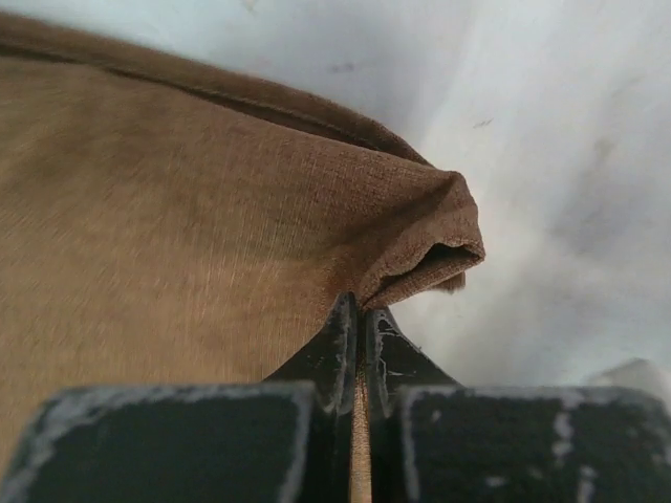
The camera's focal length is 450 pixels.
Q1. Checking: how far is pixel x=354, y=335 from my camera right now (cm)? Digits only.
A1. 10.7

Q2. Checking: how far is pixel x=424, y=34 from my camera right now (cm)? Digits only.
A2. 15.1

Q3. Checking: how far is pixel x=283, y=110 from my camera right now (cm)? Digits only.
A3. 15.3

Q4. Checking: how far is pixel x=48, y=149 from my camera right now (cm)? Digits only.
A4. 14.3

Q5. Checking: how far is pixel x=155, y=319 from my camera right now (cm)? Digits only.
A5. 17.6

